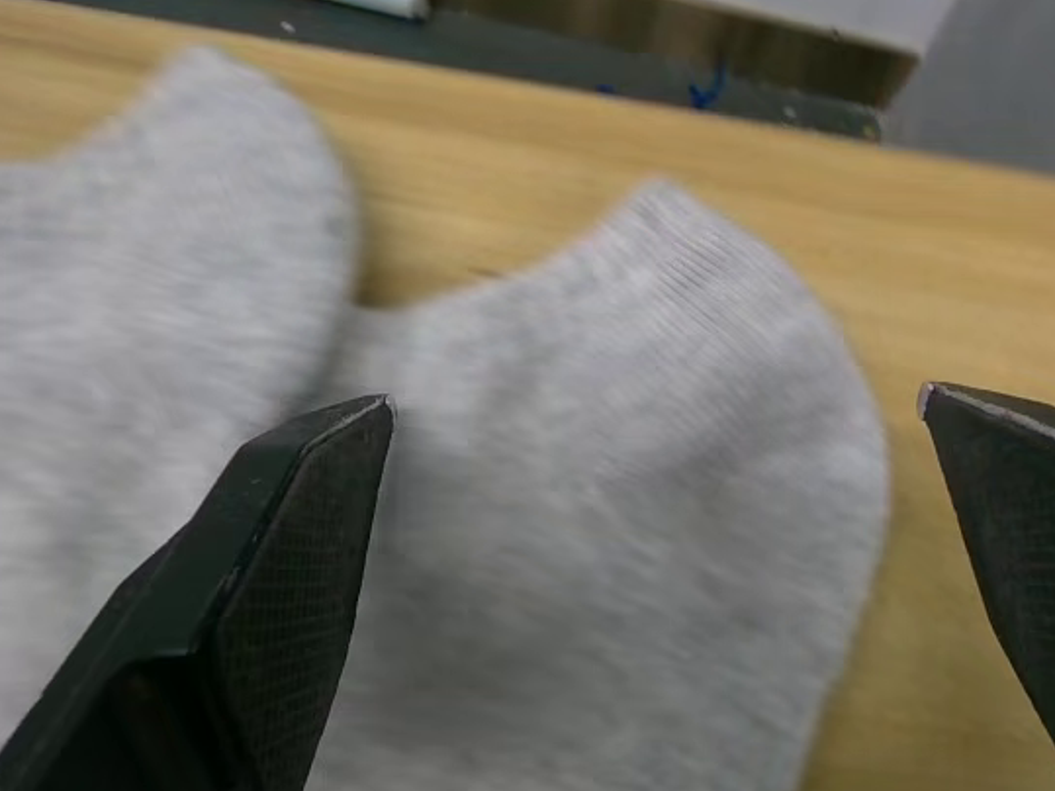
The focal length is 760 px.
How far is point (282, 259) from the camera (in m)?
0.108
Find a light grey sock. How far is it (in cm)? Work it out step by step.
Location: (625, 549)
Edge pixels: (386, 494), (885, 494)
Apparent span = 885 − 386 = 499 px
Actual span ≈ 6.7 cm
Distance from the camera = focal length × actual span / apparent span = 760 × 6.7 / 499 = 10.2 cm
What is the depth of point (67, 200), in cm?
11.3
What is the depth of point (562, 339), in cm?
11.2
